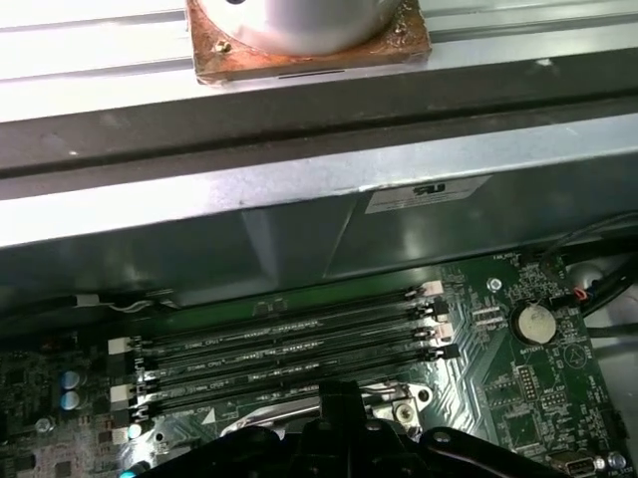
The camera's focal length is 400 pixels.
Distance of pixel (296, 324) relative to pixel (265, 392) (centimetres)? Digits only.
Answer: 3.5
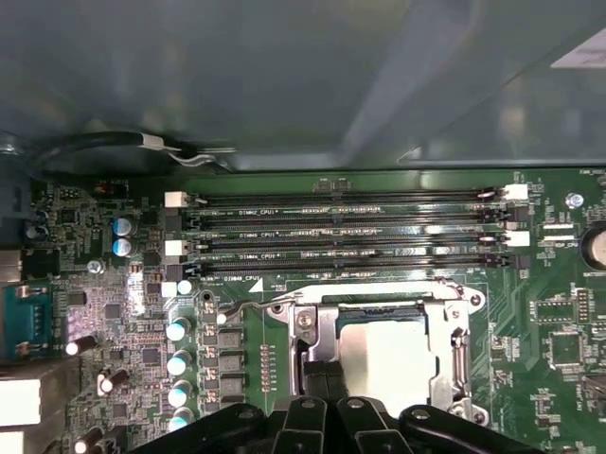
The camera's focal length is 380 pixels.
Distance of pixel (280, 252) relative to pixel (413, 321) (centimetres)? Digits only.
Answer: 6.8
